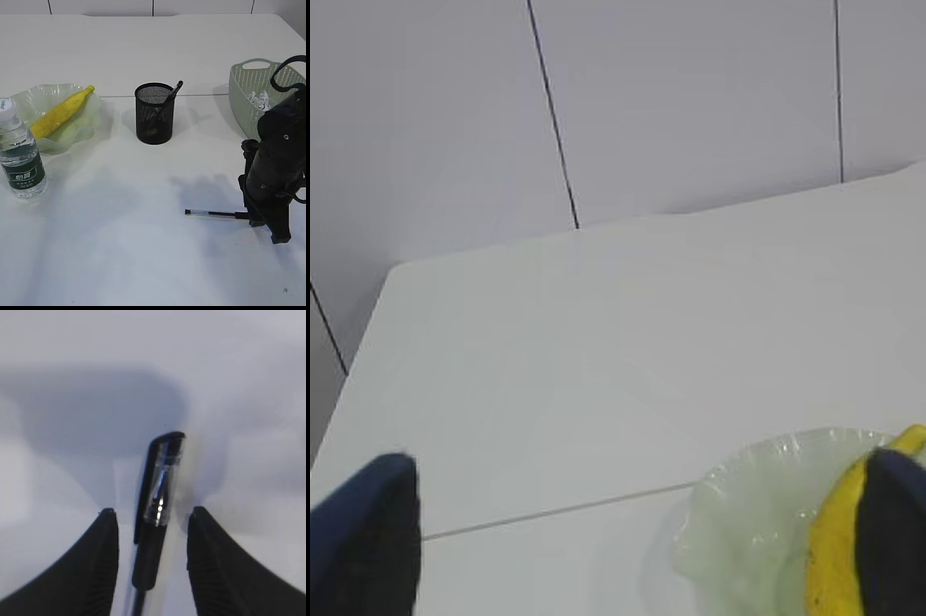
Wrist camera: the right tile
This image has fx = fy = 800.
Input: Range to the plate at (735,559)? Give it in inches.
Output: 22.5 inches
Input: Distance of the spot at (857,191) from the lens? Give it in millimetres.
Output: 1142 millimetres
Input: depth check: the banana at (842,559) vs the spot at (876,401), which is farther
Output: the spot at (876,401)
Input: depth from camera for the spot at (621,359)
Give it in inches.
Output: 33.9 inches
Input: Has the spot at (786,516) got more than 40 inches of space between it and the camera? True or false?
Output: false
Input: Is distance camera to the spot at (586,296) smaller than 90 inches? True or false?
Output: true
